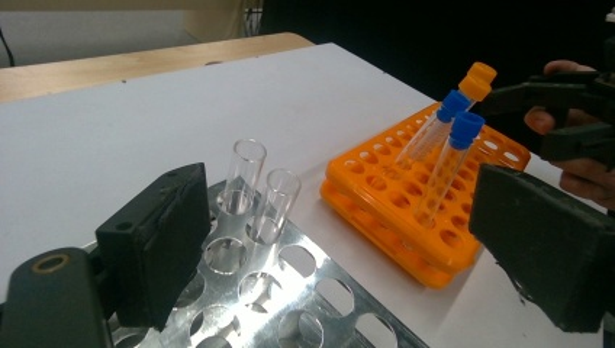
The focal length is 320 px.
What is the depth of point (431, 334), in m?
0.216
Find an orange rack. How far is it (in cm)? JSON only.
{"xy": [372, 192], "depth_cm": 23.6}
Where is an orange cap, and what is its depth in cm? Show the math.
Location: (475, 87)
Edges: (463, 80), (486, 95)
Size in the image = √((486 - 463)² + (95 - 80)²) = 27 px
Actual size ≈ 2.0 cm
Distance from the camera = focal length · actual size / size in the image = 320 · 2.0 / 27 = 23.7 cm
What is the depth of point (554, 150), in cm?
21.6
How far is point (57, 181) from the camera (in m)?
0.233
